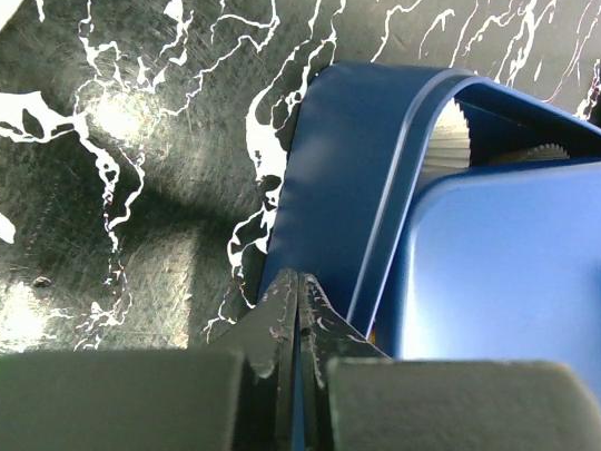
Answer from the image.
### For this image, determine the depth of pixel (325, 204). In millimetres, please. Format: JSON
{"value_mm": 145}

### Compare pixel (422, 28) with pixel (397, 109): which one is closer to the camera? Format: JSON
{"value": "pixel (397, 109)"}

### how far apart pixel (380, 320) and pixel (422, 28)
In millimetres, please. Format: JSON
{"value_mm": 130}

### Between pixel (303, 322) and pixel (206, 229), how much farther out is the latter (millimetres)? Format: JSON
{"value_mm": 63}

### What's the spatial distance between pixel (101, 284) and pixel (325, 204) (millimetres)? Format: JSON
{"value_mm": 79}

